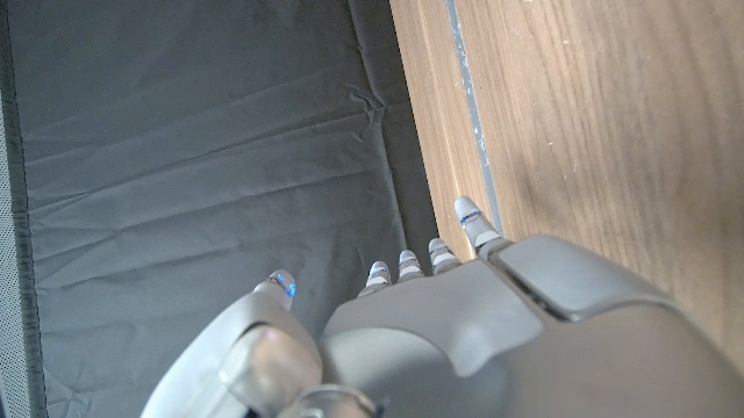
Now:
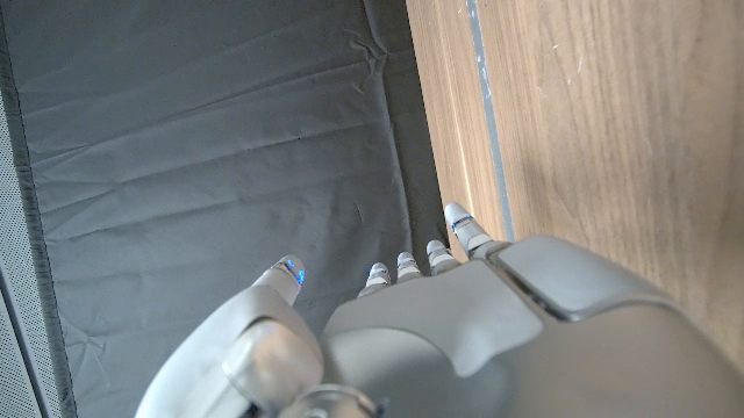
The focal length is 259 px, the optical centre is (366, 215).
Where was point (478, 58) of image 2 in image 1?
[475, 128]
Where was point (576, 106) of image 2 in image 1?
[573, 197]
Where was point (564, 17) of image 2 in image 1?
[557, 120]
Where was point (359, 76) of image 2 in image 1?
[359, 126]
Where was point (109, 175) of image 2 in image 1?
[108, 222]
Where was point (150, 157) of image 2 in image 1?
[151, 204]
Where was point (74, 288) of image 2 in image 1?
[63, 340]
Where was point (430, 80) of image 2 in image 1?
[427, 133]
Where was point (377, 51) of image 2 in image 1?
[375, 104]
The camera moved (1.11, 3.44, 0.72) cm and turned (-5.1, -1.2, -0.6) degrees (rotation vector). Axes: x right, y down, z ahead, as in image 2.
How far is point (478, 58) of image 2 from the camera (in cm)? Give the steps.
Same point in image 1: (475, 128)
Lens distortion: small, but non-square pixels can throw off triangulation
Estimated depth ~ 25.0 cm
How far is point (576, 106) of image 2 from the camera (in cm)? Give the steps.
Same point in image 1: (573, 197)
Lens distortion: small, but non-square pixels can throw off triangulation
Estimated depth ~ 14.7 cm
